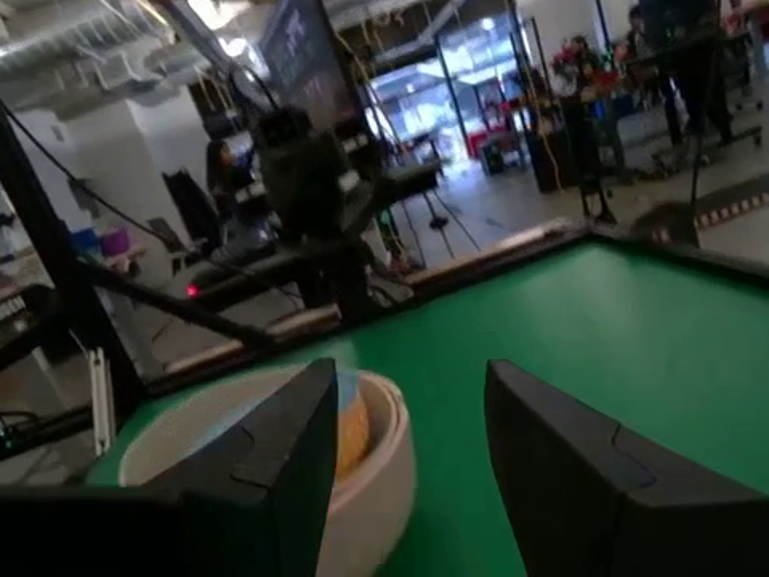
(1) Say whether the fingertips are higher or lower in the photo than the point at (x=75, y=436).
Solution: higher
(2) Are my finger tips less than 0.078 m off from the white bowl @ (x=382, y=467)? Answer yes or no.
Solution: no
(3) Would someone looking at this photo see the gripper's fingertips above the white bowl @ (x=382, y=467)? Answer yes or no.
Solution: yes
